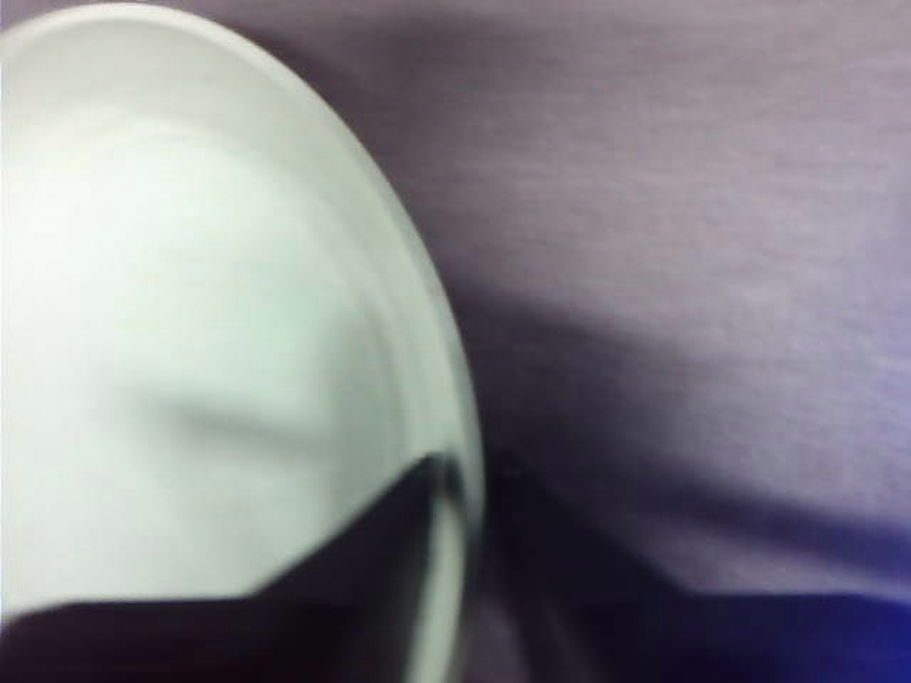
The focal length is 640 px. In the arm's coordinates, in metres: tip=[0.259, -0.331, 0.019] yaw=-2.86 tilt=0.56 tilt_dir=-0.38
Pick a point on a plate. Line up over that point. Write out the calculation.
Plate: pixel (232, 349)
Spot straight below the gripper: (465, 472)
Gap right in the image ≈ -0.054 m
Gap up in the image ≈ 0.025 m
Image right, in the arm's axes = (cos(yaw), sin(yaw)) = (cos(-2.86), sin(-2.86)) = (-0.961, -0.278)
Image up, in the arm's axes = (-sin(yaw), cos(yaw)) = (0.278, -0.961)
Move = gap right × image right + gap up × image up = -0.054 × (-0.961, -0.278) + 0.025 × (0.278, -0.961) = (0.059, -0.009) m
Goal = tip + move = (0.259, -0.331) + (0.059, -0.009) = (0.318, -0.340) m
Length of the move = √(0.059² + (-0.009)²) = 0.060 m
Already lined up (within 0.02 m)? 0.060 ≥ 0.02, so no
